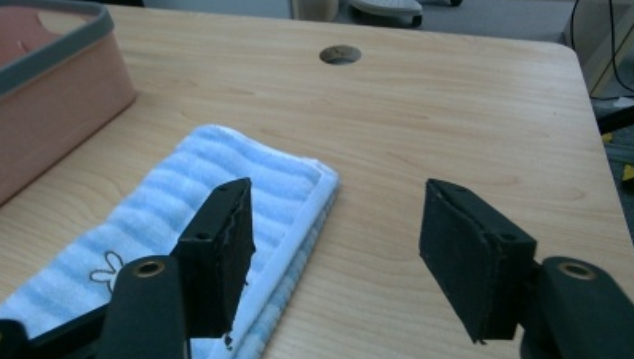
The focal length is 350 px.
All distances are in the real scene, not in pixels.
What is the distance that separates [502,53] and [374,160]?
0.23 meters

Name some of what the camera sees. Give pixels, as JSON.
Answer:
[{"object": "towel", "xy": [186, 222]}]

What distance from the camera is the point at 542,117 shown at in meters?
0.31

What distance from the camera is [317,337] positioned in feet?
0.62

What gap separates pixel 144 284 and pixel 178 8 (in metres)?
1.76

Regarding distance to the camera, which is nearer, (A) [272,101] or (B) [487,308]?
(B) [487,308]

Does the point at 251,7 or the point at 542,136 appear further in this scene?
the point at 251,7

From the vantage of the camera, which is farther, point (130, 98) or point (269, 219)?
point (130, 98)

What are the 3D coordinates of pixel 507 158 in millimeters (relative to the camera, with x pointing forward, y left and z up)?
(275, -149, 16)

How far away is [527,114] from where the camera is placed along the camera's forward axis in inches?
12.31

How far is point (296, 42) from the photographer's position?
438 mm

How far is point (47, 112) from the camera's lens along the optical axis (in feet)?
0.91

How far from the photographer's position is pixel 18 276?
22.2 centimetres

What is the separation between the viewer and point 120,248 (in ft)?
0.67

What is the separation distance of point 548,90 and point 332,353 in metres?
0.32

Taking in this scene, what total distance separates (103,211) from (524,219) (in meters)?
0.30

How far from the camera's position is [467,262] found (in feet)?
0.26

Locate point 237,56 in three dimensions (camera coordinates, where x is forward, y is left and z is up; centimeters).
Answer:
(42.2, 9.8, 15.0)
